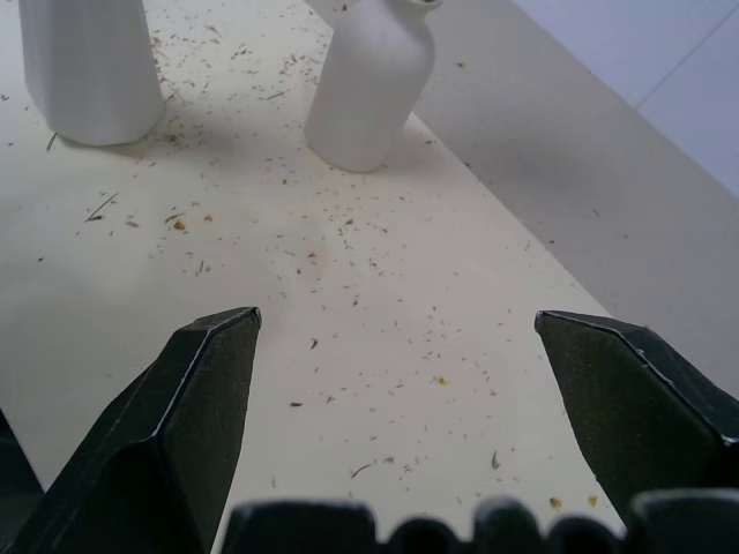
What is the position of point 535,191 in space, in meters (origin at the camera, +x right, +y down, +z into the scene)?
(0.175, -0.088, 0.471)

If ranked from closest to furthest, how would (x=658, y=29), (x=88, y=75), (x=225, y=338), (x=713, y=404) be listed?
(x=713, y=404)
(x=225, y=338)
(x=88, y=75)
(x=658, y=29)

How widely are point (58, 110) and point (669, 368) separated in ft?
1.126

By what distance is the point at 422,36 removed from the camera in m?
0.305

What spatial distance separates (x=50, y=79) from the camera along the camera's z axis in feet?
0.882

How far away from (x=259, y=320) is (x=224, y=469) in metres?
0.040

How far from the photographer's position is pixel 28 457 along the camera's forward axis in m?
0.206

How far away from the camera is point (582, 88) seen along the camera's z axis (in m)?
0.653

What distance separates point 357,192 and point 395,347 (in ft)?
0.453

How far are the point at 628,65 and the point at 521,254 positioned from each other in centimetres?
44.3

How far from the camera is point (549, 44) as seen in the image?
2.283 ft

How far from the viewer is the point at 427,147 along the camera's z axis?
0.444 metres

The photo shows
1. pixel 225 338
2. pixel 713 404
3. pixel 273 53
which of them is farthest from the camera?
pixel 273 53

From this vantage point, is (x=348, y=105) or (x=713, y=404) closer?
(x=713, y=404)

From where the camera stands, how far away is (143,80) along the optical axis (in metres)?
0.290

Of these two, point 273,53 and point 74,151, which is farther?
point 273,53

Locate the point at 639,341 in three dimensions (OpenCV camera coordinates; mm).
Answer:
(46, 11, 75)

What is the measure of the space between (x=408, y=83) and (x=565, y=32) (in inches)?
20.29

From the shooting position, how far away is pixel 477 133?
49.0cm

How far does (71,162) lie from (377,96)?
8.28 inches

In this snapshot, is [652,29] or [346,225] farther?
[652,29]

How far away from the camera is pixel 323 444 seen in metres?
0.256

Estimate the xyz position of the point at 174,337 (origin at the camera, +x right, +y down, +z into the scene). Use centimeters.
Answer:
(-3.2, 1.0, 7.7)
